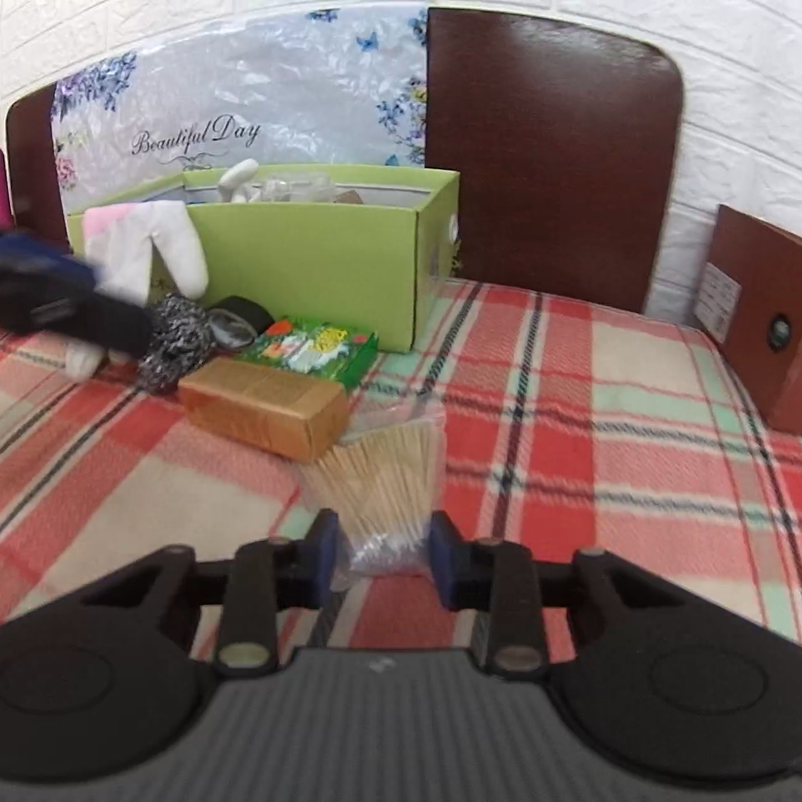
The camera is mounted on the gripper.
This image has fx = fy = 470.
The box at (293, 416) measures 3.7 cm across.
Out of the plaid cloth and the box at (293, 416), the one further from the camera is the plaid cloth.
